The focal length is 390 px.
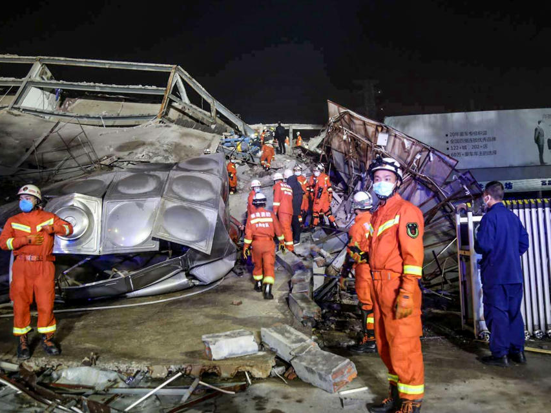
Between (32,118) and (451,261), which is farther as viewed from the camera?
(32,118)

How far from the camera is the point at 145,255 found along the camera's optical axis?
24.8 ft

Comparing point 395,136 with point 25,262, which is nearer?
point 25,262

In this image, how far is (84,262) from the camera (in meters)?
7.18

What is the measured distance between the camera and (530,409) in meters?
2.90

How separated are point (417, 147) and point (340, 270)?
4640 millimetres

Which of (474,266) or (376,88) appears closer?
(474,266)

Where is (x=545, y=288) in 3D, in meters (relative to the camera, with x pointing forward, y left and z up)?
(4.49, -3.08, -0.93)

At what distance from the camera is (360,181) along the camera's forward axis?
37.5ft

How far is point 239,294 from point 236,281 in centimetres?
93

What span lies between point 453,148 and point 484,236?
11.0 meters

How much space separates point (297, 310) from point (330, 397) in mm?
2077

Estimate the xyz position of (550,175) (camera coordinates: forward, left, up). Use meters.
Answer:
(13.51, -9.41, 1.07)

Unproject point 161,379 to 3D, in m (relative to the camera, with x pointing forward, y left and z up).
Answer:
(3.78, 1.10, -1.68)

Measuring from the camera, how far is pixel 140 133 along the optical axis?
1150cm

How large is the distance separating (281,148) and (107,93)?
7949 millimetres

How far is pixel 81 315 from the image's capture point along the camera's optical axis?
5707mm

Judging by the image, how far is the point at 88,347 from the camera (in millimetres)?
4430

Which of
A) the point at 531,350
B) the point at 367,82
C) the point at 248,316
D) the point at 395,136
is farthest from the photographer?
the point at 367,82

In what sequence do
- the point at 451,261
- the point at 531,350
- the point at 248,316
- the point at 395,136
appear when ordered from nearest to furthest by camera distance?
the point at 531,350 < the point at 248,316 < the point at 451,261 < the point at 395,136

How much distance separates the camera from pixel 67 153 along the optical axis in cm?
1010

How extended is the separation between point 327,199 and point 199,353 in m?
7.04

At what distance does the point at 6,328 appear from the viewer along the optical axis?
508 cm
